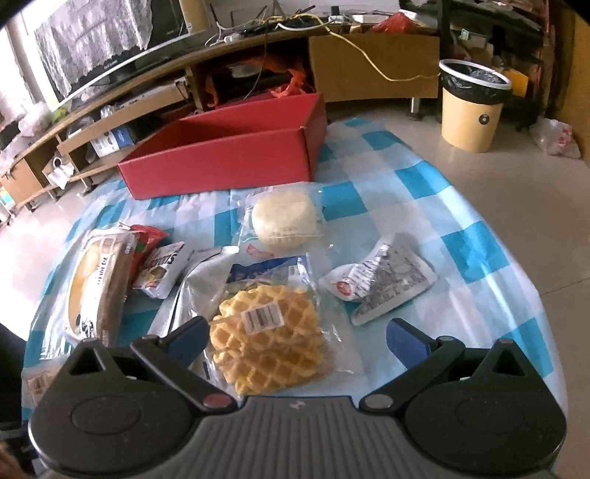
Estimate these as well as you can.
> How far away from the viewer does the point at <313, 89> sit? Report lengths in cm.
Roughly 81.1 centimeters.
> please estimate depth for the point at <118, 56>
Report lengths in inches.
It's about 27.5 inches away.
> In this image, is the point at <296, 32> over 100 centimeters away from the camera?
no
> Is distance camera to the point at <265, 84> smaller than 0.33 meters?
no
